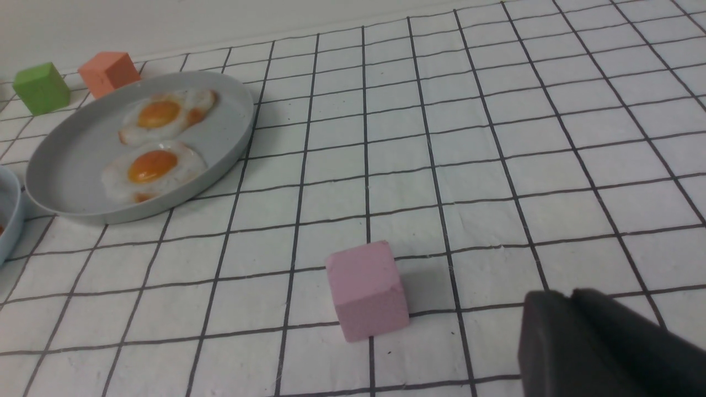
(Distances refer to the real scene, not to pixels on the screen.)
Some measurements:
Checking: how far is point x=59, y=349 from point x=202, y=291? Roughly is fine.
9 cm
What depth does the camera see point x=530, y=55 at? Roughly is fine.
44 cm
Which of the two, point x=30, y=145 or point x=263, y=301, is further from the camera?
Point x=30, y=145
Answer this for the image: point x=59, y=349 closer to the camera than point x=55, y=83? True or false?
True
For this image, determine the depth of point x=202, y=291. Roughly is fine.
31 cm
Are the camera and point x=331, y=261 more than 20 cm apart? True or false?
True
